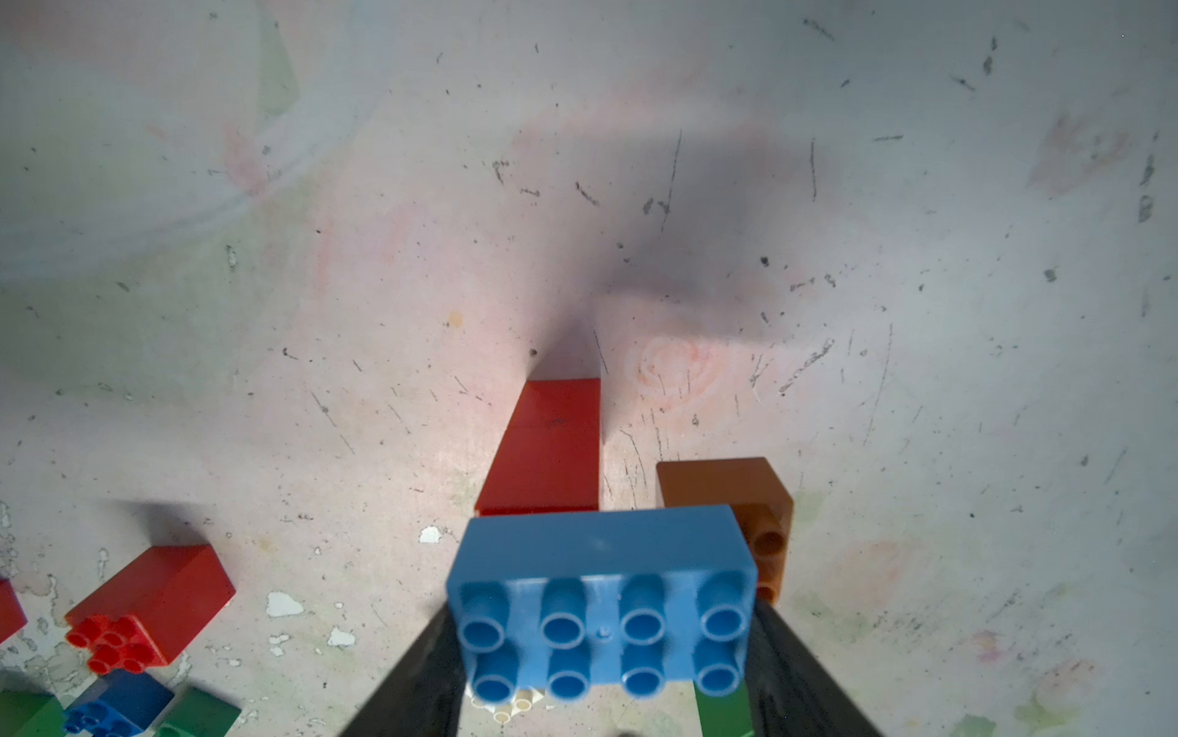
what is distance of the blue oblong plastic brick at x=648, y=577 to the camera
[a] 8cm
[b] 5cm
[a]

how long is the blue oblong plastic brick at x=648, y=577 actually, not in the image
[a] 12cm
[b] 6cm
[b]

